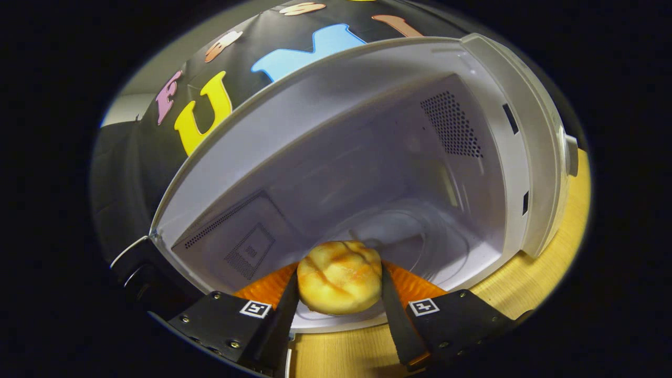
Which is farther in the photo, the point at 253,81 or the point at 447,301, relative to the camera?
the point at 253,81

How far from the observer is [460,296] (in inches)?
2.35

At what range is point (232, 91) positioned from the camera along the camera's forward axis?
1.094ft

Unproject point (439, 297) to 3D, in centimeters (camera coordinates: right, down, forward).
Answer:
(5.4, 6.3, 6.5)

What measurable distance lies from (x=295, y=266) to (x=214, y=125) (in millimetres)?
513

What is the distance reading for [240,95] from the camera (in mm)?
338

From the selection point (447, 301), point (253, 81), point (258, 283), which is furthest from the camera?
point (253, 81)

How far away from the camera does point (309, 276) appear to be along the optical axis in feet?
0.361

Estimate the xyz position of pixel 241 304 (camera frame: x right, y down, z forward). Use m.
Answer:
(-0.052, 0.065, 0.060)

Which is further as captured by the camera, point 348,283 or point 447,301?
point 348,283

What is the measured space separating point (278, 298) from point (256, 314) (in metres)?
0.028

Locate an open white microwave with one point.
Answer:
(367, 173)

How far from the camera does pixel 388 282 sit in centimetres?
10.3

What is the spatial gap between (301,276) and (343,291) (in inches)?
1.34

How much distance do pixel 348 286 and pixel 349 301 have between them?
1.2 cm

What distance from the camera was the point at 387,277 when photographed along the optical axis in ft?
0.357

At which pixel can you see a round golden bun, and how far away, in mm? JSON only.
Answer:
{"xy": [339, 284], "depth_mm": 103}

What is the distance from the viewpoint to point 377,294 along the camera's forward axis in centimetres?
10.4

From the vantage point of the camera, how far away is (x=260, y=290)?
0.288ft
